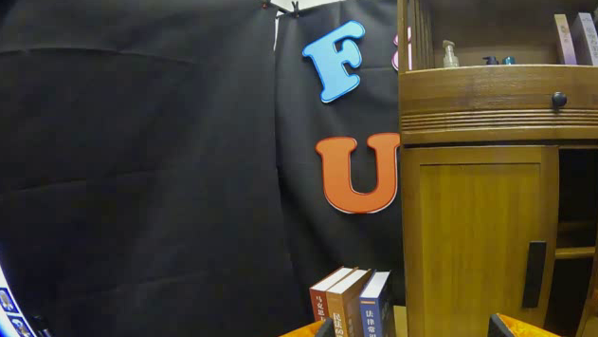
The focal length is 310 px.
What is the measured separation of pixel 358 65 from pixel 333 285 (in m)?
0.817

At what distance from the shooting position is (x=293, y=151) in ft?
3.667

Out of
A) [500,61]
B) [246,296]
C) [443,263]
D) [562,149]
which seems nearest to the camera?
[562,149]

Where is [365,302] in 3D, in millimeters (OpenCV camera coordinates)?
(113, 297, 535)

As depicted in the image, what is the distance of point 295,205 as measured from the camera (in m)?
1.118

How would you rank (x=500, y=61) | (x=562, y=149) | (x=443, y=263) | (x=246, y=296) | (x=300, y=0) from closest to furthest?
1. (x=562, y=149)
2. (x=443, y=263)
3. (x=500, y=61)
4. (x=246, y=296)
5. (x=300, y=0)

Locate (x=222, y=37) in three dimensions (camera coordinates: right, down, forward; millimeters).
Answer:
(-304, -494, 942)

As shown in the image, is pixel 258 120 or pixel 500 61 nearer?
pixel 500 61

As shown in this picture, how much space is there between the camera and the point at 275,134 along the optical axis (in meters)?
1.163

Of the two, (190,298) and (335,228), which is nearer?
(190,298)

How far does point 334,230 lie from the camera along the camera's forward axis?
1.042 metres

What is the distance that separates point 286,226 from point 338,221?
216 mm

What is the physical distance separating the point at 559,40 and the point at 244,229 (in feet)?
3.571

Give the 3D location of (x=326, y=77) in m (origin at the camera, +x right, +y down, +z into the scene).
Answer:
(0.081, -0.376, 1.073)

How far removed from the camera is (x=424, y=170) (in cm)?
47.0

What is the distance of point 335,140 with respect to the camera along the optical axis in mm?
1044

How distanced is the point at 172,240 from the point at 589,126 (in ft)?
3.291

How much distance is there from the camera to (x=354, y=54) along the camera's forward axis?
102.6cm

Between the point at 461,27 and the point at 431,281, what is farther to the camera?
the point at 461,27

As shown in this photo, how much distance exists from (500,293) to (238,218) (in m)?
0.783

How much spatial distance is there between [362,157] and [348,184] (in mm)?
116

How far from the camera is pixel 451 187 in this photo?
1.460 ft

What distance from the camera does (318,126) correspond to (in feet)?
3.536
